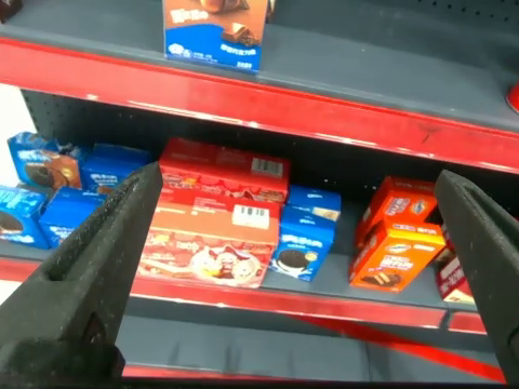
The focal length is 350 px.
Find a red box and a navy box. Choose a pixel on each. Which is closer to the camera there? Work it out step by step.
Red box: at (213, 169), depth ≈ 63.9 cm
Navy box: at (0, 210), depth ≈ 57.8 cm
Compare the depths: 57.8 < 63.9
Closer: navy box
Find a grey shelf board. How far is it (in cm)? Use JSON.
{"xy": [401, 58], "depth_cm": 42.6}
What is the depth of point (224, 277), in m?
0.643
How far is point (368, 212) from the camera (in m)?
0.740
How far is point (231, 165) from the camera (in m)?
0.653
